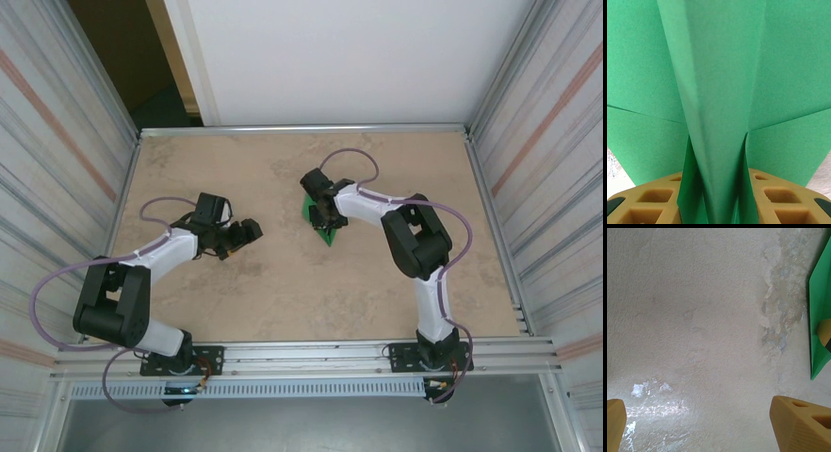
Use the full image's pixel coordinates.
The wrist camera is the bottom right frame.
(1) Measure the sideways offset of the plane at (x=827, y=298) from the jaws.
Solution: 16.0 cm right
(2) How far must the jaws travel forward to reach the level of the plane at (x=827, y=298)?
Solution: 15.1 cm
